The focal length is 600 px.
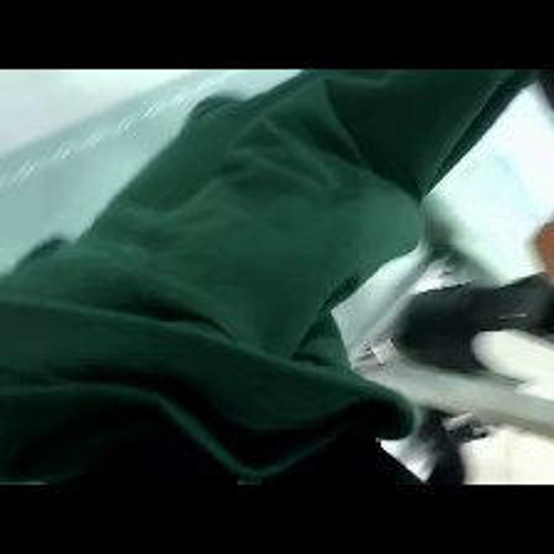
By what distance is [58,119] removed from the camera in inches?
18.14

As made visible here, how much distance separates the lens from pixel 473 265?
2.398 feet

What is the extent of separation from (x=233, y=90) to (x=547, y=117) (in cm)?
61.5

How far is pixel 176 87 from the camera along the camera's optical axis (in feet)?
1.762

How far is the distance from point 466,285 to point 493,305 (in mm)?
57

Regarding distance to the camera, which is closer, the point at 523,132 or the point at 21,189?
the point at 21,189

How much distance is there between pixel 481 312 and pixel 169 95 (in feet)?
1.146

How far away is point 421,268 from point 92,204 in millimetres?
389

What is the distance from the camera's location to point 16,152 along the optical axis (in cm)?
43.4

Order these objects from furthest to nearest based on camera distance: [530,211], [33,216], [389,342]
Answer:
[530,211] → [389,342] → [33,216]

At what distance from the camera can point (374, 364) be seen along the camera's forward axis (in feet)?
1.898

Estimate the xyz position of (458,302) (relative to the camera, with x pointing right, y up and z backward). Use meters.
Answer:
(0.198, -0.016, -0.584)

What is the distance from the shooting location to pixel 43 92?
459mm

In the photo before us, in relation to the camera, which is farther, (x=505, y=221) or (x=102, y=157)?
(x=505, y=221)

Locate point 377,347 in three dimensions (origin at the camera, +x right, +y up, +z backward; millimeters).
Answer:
(121, -62, -603)

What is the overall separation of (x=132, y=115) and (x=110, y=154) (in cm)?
4.6

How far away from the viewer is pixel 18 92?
0.448 m

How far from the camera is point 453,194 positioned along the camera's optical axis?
0.726 metres

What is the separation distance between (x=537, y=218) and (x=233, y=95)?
521mm

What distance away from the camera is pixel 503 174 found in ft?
2.703

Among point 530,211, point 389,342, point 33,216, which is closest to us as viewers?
point 33,216

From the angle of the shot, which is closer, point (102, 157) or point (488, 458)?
point (102, 157)

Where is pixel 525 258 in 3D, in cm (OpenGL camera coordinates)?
(36.5, 3.9, -81.0)
